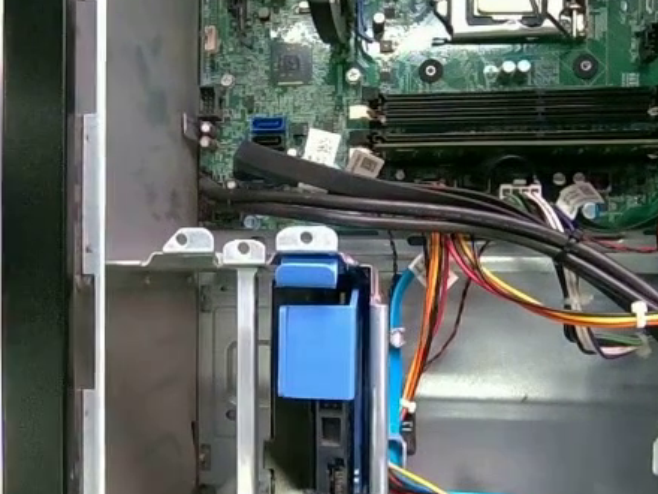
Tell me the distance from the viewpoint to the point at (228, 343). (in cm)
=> 32.0 cm
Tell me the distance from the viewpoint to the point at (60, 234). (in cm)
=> 15.5 cm
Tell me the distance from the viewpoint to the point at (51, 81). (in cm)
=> 15.8 cm
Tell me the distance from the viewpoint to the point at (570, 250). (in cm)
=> 23.3 cm
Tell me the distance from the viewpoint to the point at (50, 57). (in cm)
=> 15.8 cm
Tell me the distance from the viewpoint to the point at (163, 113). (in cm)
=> 26.9 cm
